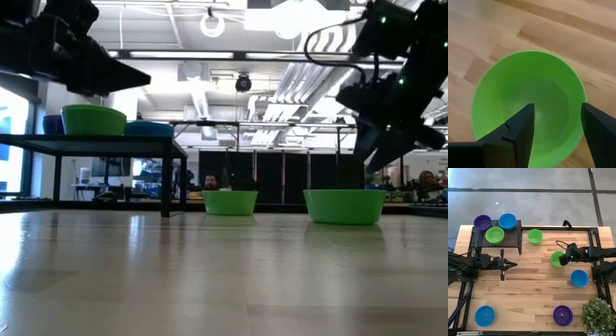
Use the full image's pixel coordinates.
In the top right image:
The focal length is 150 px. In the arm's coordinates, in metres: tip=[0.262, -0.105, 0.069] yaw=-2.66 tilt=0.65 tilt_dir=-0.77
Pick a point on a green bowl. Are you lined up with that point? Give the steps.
Green bowl: at (528, 92)
Going straight down, the gripper lands at: (569, 115)
Gap right in the picture ~ -0.053 m
Gap up in the picture ~ 0.030 m
Picture right, in the arm's axes = (cos(yaw), sin(yaw)) = (cos(-2.66), sin(-2.66)) = (-0.886, -0.463)
Picture up, in the arm's axes = (-sin(yaw), cos(yaw)) = (0.463, -0.886)
Move = gap right * picture right + gap up * picture up = -0.053 * (-0.886, -0.463) + 0.030 * (0.463, -0.886) = (0.061, -0.002) m
New position = tip + move = (0.262, -0.105) + (0.061, -0.002) = (0.323, -0.107) m
Distance to move = sqrt(0.061**2 + (-0.002)**2) = 0.061 m
Lined up (within 0.02 m)? 0.061 >= 0.02, so no
